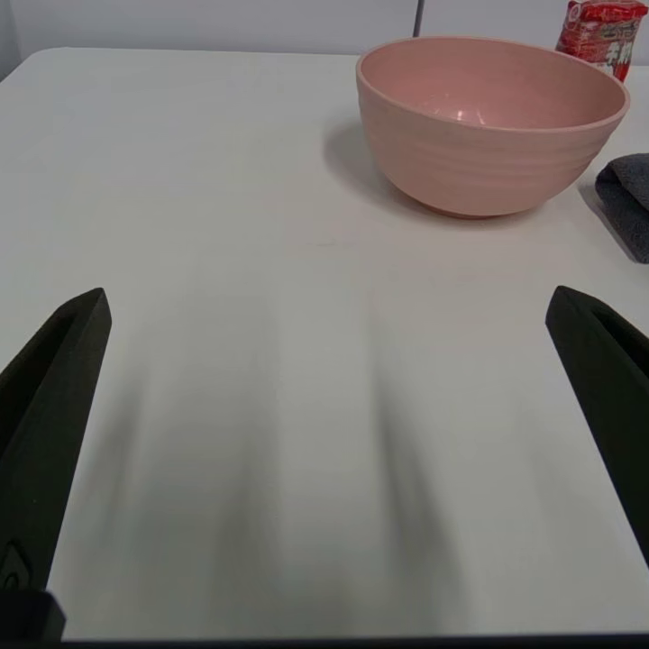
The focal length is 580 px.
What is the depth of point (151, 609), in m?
0.177
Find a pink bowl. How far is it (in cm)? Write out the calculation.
Position in the image: (518, 147)
Edge pixels: (364, 127), (616, 127)
Apparent size = 616 − 364 = 252 px
Real size ≈ 12.7 cm
Depth = focal length × real size / apparent size = 580 × 12.7 / 252 = 29.2 cm
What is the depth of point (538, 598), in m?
0.182
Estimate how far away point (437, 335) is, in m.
0.273
